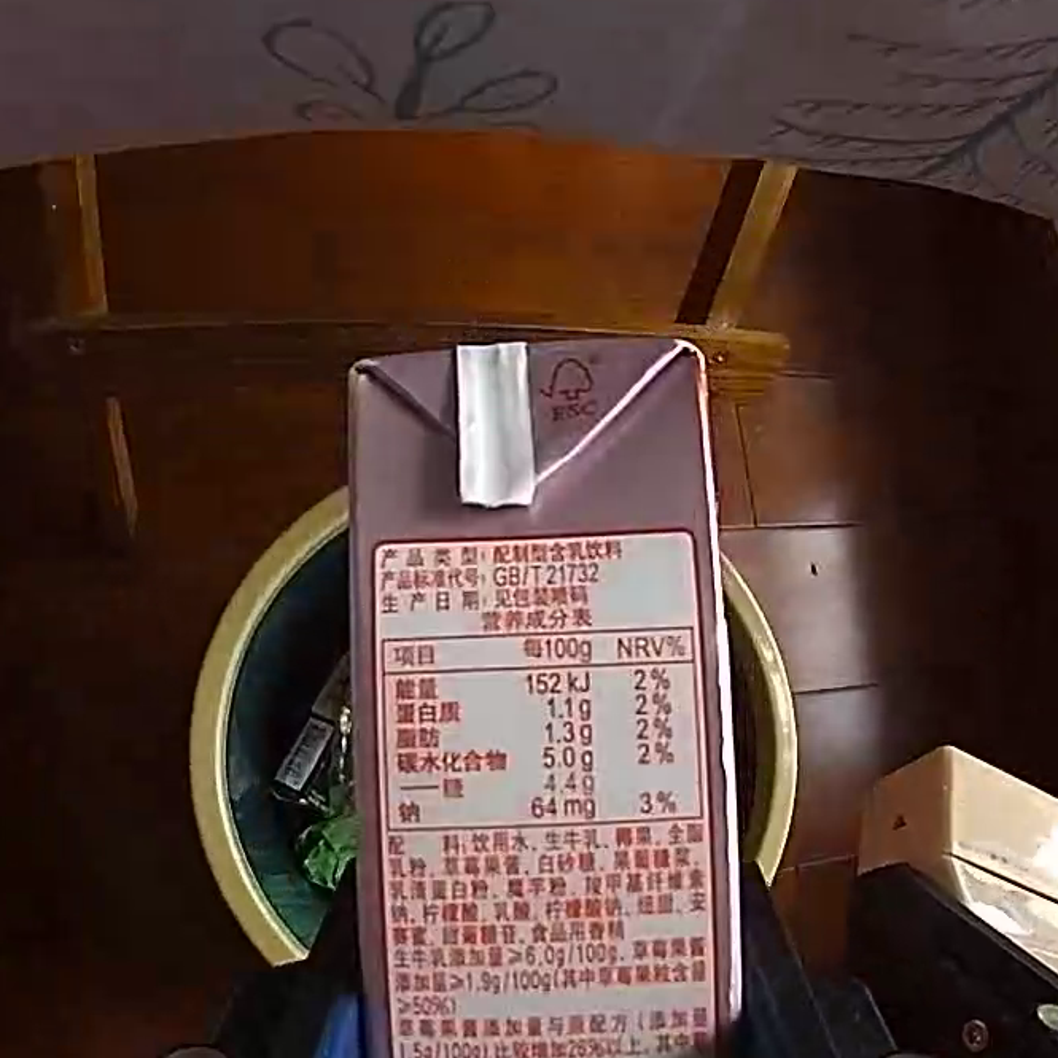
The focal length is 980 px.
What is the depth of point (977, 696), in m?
0.719
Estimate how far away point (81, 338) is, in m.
0.428
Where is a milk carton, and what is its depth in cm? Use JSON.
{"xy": [548, 844], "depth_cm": 9.2}
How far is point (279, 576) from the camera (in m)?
0.353
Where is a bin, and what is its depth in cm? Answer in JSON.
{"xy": [223, 748], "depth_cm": 34.6}
